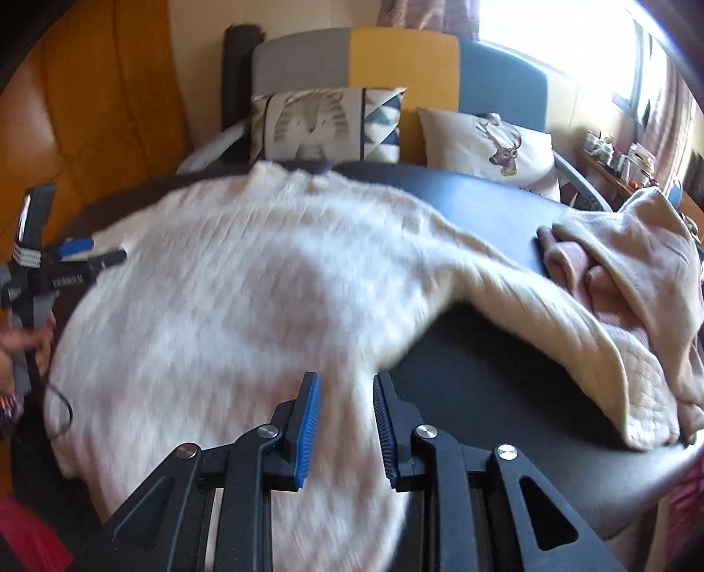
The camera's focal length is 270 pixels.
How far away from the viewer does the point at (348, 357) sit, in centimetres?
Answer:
Around 15.2cm
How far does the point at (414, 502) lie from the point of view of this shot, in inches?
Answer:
Around 4.9in
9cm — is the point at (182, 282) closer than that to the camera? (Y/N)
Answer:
N
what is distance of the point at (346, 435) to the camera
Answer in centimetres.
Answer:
Around 13.1cm
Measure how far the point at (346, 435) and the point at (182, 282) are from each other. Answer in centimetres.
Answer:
Around 17.0cm
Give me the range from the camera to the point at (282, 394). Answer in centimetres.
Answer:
Around 14.6cm
